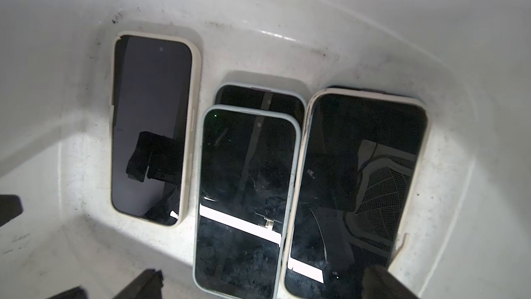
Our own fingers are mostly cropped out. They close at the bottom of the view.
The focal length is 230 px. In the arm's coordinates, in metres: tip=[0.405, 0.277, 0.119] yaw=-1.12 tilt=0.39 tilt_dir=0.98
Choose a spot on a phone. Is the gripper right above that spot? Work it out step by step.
Phone: pixel (249, 141)
Spot straight below the gripper: (283, 209)
Error right in the image ≈ -0.027 m
Error up in the image ≈ 0.048 m
Image right, in the arm's axes = (cos(yaw), sin(yaw)) = (cos(-1.12), sin(-1.12)) = (0.436, -0.900)
Image up, in the arm's axes = (-sin(yaw), cos(yaw)) = (0.900, 0.436)
Move = error right × image right + error up × image up = -0.027 × (0.436, -0.900) + 0.048 × (0.900, 0.436) = (0.031, 0.045) m
New position = tip + move = (0.405, 0.277) + (0.031, 0.045) = (0.436, 0.322) m
Length of the move = √(0.031² + 0.045²) = 0.055 m
Lined up (within 0.02 m)? 0.055 ≥ 0.02, so no
